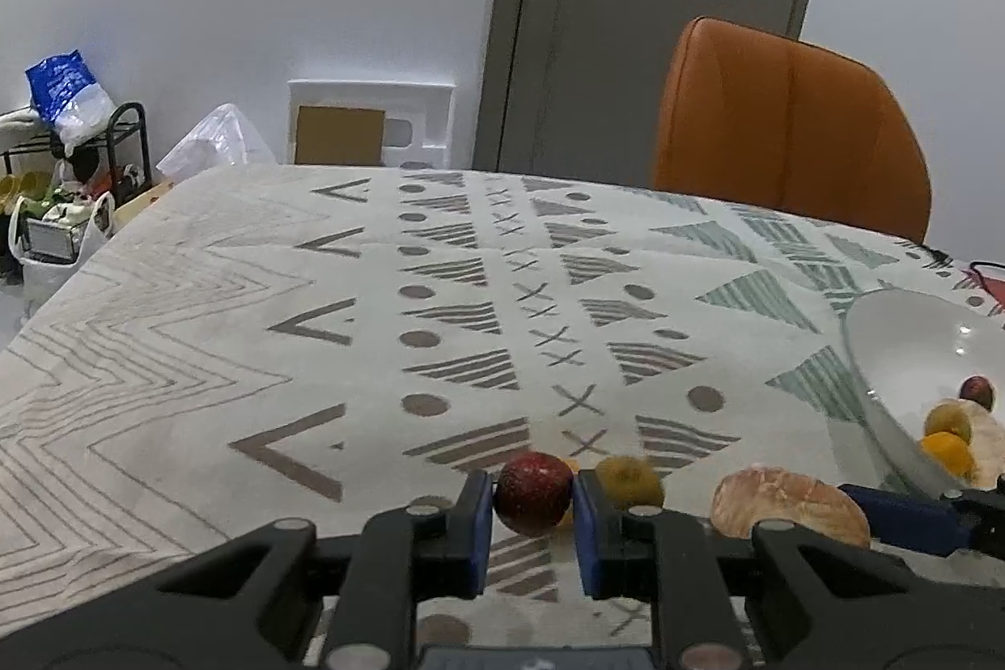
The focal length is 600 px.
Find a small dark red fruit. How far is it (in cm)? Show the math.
Position in the image: (534, 485)
Edges: (524, 535), (541, 452)
Size in the image = sqrt((541 - 524)^2 + (535 - 452)^2) = 85 px
True size ≈ 2.2 cm
Depth = focal length * true size / size in the image = 600 * 2.2 / 85 = 15.5 cm
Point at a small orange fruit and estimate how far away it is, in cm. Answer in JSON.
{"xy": [956, 452], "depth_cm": 22.6}
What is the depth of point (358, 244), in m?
0.343
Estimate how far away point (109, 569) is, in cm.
14.9
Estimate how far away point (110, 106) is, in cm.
127.9
